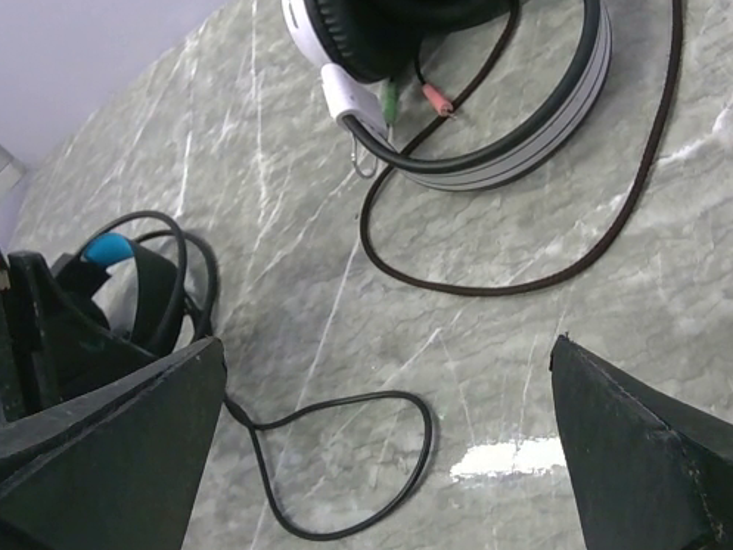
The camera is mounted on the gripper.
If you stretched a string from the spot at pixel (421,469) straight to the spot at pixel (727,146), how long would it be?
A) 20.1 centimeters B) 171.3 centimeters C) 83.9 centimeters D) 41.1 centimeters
A
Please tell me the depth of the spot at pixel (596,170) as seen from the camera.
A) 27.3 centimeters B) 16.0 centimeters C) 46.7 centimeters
A
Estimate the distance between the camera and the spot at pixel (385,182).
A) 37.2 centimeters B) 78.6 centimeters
A
